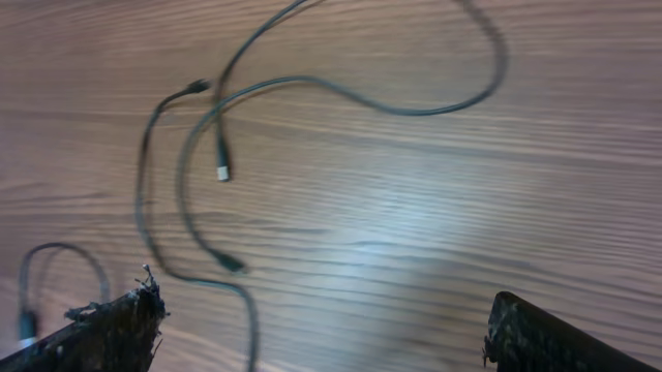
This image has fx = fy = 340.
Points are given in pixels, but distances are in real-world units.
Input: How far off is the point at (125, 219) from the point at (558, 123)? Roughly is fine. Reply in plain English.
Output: Approximately 429 mm.
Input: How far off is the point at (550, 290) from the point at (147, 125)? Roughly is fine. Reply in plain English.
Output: Approximately 425 mm.
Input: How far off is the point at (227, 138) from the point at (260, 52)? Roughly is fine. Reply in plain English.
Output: Approximately 101 mm.
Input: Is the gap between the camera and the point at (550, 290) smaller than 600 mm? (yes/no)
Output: Yes
